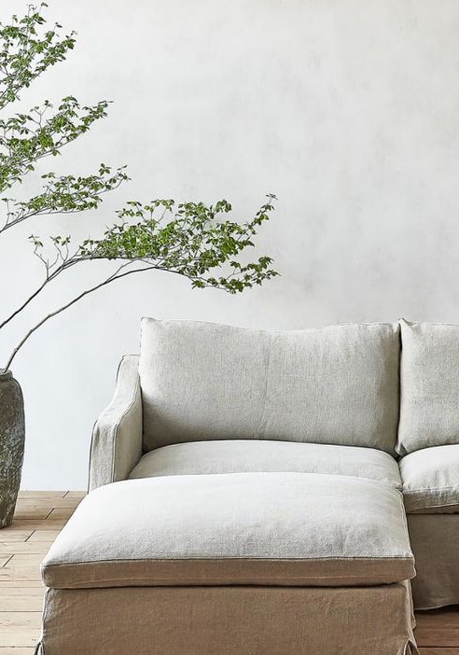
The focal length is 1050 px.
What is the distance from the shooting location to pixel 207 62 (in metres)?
4.46

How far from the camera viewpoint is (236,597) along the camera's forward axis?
2.45m

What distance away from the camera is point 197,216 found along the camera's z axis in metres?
4.09

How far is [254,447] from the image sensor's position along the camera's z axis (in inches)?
134

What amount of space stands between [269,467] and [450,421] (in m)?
0.69

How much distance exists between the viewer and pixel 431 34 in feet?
14.3

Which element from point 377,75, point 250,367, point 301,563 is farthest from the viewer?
point 377,75

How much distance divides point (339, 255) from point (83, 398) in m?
1.28

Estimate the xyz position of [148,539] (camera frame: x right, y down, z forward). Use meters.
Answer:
(-0.19, 0.50, 2.46)

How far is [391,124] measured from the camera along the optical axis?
4405 millimetres

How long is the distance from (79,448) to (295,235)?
132 centimetres

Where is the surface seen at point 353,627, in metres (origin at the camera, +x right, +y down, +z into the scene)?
(0.29, 0.70, 2.43)

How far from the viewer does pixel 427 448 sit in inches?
138

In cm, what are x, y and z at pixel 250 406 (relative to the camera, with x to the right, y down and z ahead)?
(7, 27, 362)

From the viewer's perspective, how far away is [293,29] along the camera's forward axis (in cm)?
441

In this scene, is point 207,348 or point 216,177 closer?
point 207,348

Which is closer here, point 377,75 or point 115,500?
point 115,500

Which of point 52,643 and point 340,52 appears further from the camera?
point 340,52

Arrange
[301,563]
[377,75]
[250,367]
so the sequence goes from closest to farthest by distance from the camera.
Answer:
[301,563], [250,367], [377,75]

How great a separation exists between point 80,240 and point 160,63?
0.81 m

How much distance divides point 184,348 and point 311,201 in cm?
108

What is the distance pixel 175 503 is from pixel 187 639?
342 millimetres

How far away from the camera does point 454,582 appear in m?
3.07
